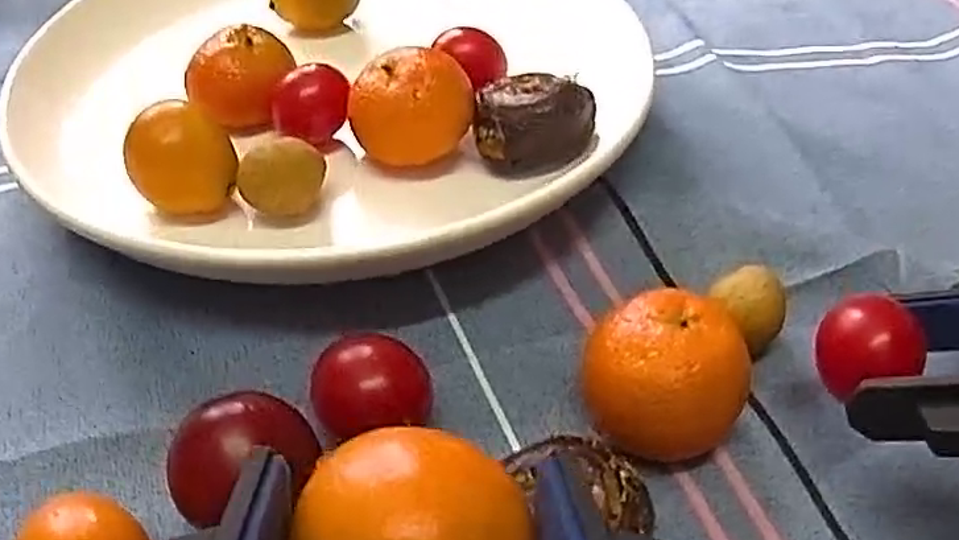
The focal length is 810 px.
- For my lab report, what is the width of the dark fruit at pixel <534, 120> in mm?
- 42 millimetres.
- Q: distance between the dark fruit at pixel <534, 120> and the white oval plate at pixel <116, 49> in mm?
- 195 millimetres.
- what is distance of the orange at pixel <409, 532> to the camera
In mm, please.
- 108 millimetres.
- Which sits further from the lens, the red tomato at pixel <871, 336> or the dark fruit at pixel <534, 120>?
- The dark fruit.
- Please determine how far apart the orange at pixel <409, 532> and the red tomato at pixel <871, 336> are. In mm, please.
- 135 millimetres.
- Give the depth of the white oval plate at pixel <116, 49> relative to the camera. In mm, please.
- 340 millimetres.
